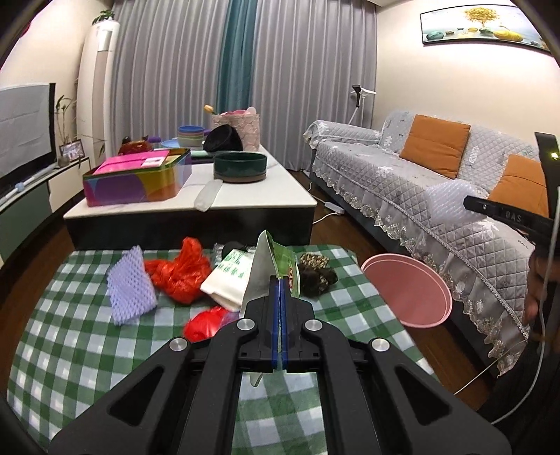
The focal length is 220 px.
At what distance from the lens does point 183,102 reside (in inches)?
67.68

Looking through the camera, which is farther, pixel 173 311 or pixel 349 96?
pixel 349 96

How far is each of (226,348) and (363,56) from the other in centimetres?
284.6

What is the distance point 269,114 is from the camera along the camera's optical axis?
200.7 centimetres

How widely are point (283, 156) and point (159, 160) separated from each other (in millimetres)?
1958

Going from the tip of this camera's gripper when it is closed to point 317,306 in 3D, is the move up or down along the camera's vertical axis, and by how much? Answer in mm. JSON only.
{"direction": "down", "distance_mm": 90}

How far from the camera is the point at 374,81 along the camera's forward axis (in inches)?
75.86

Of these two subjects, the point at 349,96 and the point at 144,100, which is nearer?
the point at 144,100

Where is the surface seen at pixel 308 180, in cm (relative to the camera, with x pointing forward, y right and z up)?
(203.5, 27.0, 45.8)

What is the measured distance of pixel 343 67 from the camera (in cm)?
183.7

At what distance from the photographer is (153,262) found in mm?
318

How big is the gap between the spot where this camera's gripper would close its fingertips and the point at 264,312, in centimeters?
3.9

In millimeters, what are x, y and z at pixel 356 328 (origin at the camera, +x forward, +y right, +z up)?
(287, 115, -152)

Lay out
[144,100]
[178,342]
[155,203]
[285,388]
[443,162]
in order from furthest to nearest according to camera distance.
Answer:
[144,100], [443,162], [155,203], [285,388], [178,342]

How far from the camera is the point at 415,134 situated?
49.01 inches

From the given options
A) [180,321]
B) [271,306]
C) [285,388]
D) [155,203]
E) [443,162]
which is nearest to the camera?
[271,306]

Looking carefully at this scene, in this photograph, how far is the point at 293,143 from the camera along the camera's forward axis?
7.233 feet

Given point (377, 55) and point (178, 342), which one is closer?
point (178, 342)

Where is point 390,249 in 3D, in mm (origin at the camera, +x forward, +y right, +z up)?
(917, 519, -101)

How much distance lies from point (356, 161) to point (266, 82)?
1.413m

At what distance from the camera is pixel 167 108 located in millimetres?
1702

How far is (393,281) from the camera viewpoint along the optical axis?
539 mm

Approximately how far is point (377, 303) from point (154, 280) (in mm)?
380

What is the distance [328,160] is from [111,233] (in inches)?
56.83

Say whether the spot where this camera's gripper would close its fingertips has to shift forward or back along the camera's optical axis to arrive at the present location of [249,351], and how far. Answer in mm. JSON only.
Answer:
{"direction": "back", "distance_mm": 62}

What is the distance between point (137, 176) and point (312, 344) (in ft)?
1.438

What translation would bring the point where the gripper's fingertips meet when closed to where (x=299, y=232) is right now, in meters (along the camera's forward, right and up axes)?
(0.329, 0.042, 0.025)
